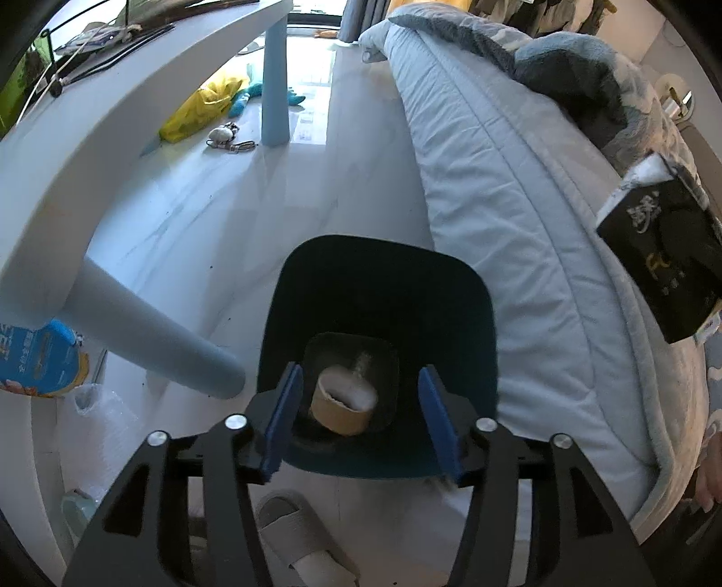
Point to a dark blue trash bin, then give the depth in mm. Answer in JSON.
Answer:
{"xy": [379, 289], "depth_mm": 352}

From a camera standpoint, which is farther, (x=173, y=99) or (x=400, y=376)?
(x=400, y=376)

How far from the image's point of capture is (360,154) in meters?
0.732

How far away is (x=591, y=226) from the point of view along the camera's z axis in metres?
0.158

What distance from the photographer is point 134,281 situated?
473 millimetres

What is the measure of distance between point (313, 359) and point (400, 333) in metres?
0.159

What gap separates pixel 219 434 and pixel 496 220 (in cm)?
29.7

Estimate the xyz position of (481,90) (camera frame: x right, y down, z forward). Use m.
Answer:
(0.172, -0.292, 0.279)

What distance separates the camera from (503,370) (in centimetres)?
23.4

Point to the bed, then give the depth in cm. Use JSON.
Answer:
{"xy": [518, 216], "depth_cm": 23.1}

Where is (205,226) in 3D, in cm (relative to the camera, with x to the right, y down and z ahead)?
(-35.4, -16.7, 55.6)

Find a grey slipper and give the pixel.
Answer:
(307,542)

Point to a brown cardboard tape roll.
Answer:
(341, 402)

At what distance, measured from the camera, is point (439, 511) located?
0.411 m

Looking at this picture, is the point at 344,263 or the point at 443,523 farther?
the point at 443,523

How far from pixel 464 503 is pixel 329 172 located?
73.7 centimetres

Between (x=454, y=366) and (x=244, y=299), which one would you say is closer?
(x=454, y=366)

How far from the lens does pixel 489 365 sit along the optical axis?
256mm

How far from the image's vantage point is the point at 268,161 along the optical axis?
661mm

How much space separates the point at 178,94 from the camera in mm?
129

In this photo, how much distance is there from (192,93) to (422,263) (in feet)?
0.921
